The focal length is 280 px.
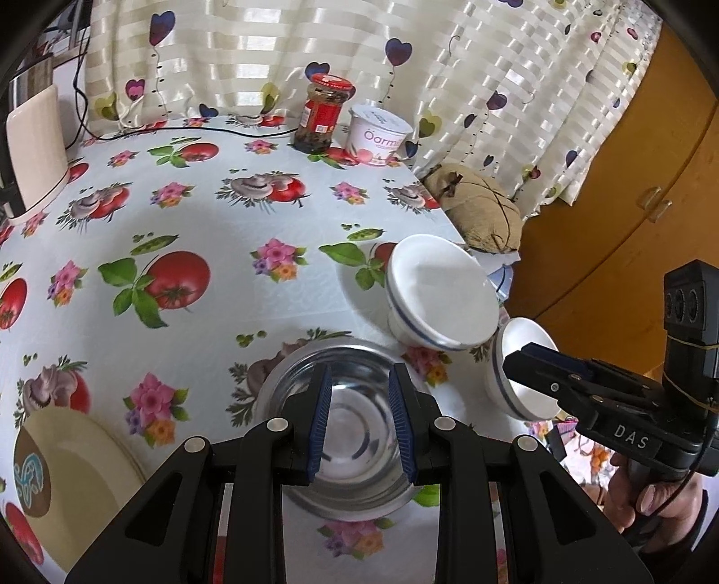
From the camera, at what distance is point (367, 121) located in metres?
0.38

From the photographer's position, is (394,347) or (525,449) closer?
(525,449)

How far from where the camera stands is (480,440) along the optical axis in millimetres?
66

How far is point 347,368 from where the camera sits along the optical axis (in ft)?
0.67

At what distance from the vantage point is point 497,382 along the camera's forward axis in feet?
0.70

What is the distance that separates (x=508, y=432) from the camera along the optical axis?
243mm

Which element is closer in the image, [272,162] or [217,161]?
[217,161]

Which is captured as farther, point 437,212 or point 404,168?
point 404,168

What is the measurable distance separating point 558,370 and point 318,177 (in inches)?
14.83

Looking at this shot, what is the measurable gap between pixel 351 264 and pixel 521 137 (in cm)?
77.5

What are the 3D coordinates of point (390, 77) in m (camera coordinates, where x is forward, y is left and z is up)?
(0.431, -0.067, 0.464)

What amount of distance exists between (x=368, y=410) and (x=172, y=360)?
0.16 meters

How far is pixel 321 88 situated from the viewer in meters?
0.32

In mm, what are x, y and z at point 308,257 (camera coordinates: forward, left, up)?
(282, 51, 46)

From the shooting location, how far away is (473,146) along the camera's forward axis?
66.8 centimetres

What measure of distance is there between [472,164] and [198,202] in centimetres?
77.3

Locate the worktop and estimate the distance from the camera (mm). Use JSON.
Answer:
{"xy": [216, 234], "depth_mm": 258}

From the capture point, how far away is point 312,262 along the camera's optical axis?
0.917 ft
